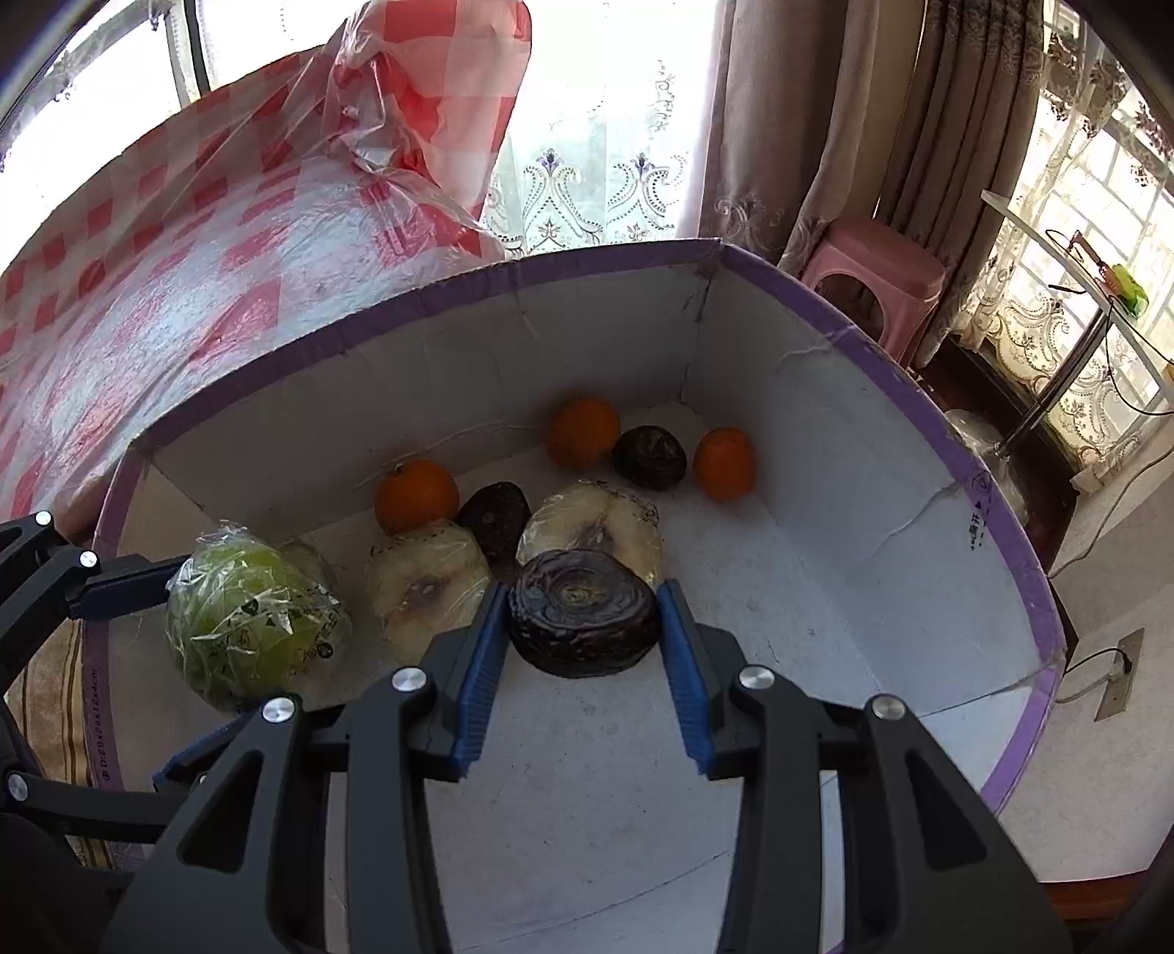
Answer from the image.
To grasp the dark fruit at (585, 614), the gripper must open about 4 cm.
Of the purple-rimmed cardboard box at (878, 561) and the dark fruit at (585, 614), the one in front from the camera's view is the dark fruit.
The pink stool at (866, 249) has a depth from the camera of 70 cm.
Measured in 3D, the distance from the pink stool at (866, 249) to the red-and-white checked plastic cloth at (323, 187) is 93 cm.
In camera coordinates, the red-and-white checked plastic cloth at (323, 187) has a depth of 27 cm.
